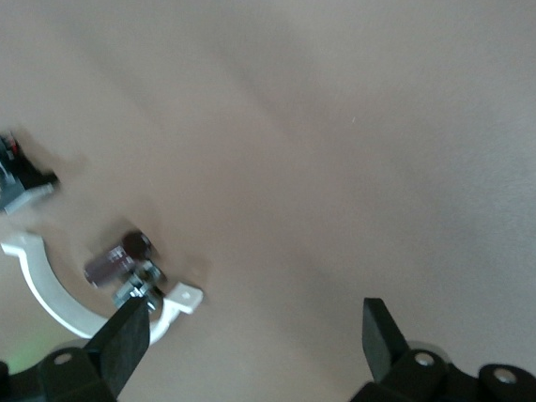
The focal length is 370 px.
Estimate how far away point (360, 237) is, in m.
0.28
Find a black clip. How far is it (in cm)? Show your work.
Location: (13, 172)
Opposite edges: (12, 133), (27, 204)
Apparent span = √((27 - 12)² + (204 - 133)²) = 73 px
Real span ≈ 6.4 cm
Depth = focal length · real span / apparent span = 370 · 6.4 / 73 = 32.4 cm
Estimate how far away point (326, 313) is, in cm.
31.4
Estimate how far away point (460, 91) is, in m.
0.23
